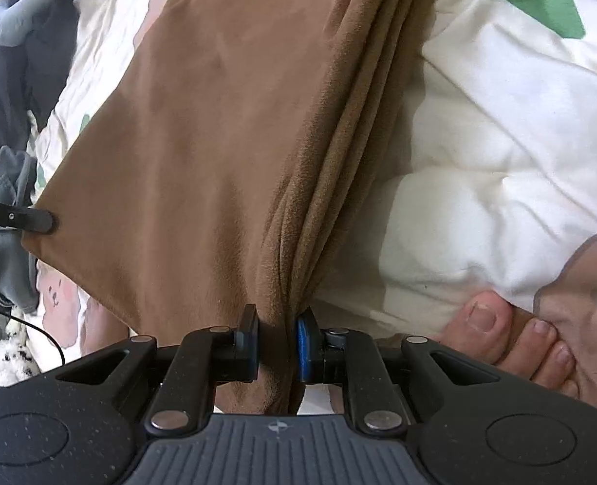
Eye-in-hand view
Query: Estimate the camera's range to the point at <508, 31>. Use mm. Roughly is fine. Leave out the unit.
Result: 147
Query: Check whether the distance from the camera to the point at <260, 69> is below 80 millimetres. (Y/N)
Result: N
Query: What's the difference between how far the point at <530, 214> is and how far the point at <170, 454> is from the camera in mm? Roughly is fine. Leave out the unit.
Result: 91
